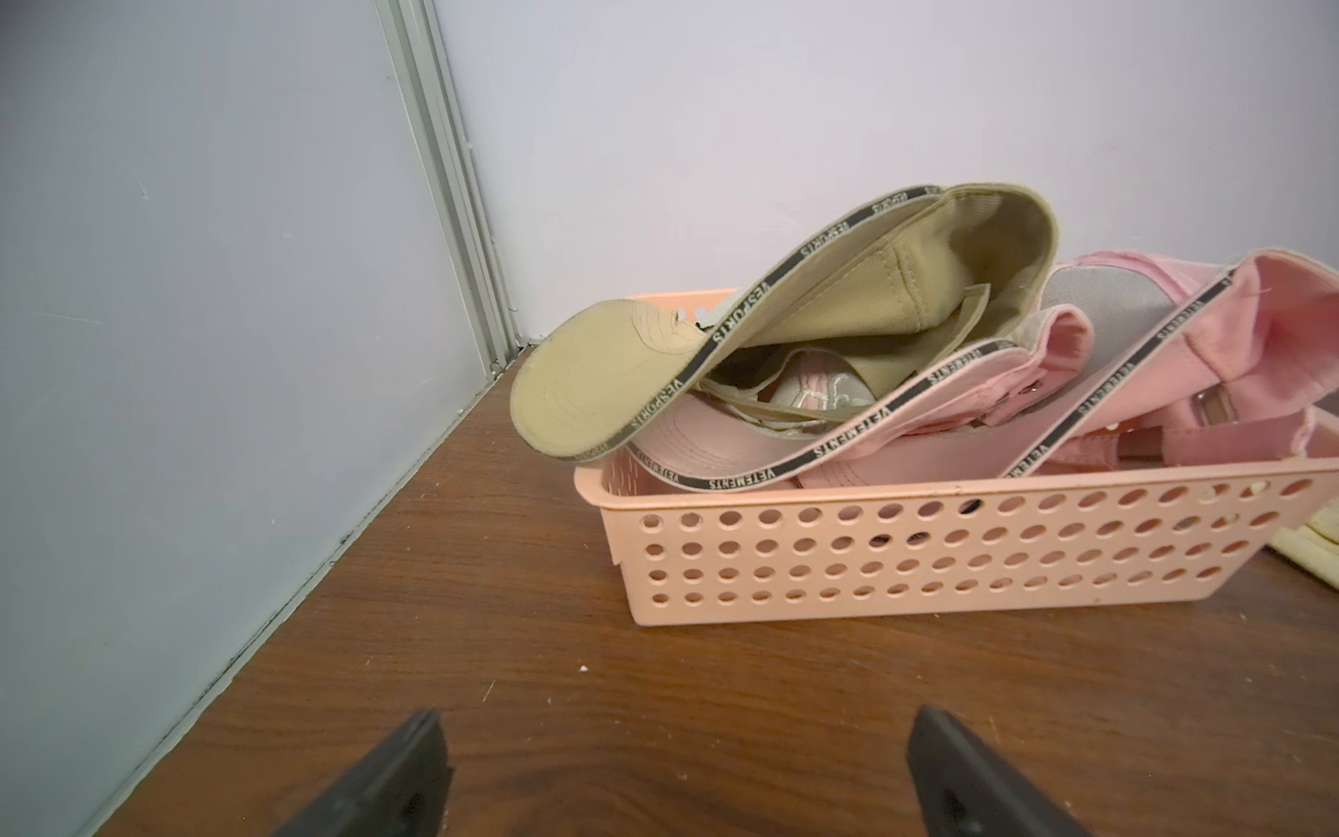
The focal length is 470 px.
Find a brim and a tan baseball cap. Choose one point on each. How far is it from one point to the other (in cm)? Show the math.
Brim: pixel (699, 448), depth ≈ 19.2 cm
Tan baseball cap: pixel (886, 271), depth ≈ 18.5 cm
Difference across the image ≈ 9.8 cm
Depth difference = 19.2 - 18.5 = 0.7 cm
Straight-line distance = √(difference across the image² + depth difference²) = √(9.8² + 0.7²) = 9.8 cm
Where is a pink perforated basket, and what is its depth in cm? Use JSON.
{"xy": [1132, 536], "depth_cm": 19.5}
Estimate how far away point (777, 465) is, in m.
0.171
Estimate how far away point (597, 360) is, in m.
0.230
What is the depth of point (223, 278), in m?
0.261
